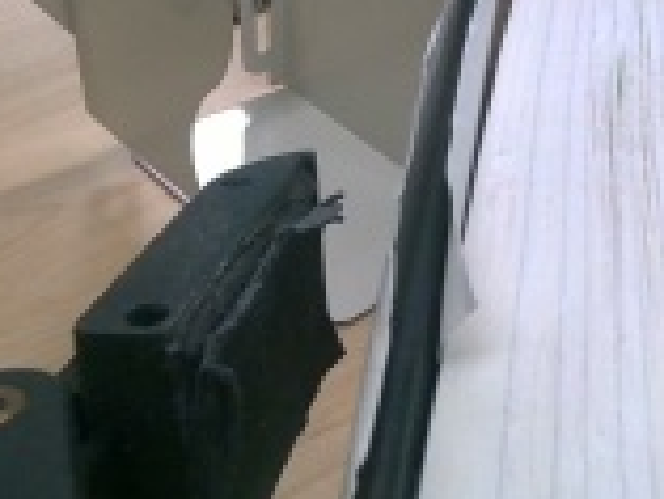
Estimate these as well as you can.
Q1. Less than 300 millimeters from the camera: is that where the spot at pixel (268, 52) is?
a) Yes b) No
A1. b)

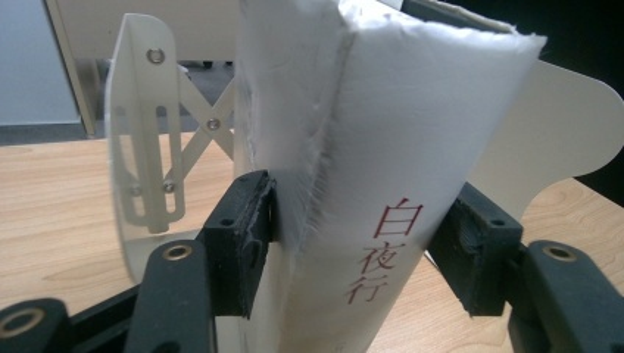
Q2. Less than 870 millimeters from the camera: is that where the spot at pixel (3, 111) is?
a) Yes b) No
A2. b)

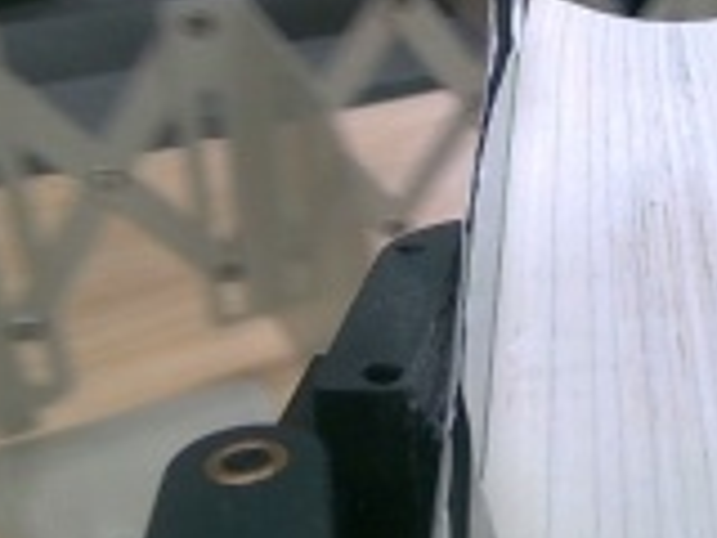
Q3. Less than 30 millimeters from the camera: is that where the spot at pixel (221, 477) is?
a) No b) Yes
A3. a)

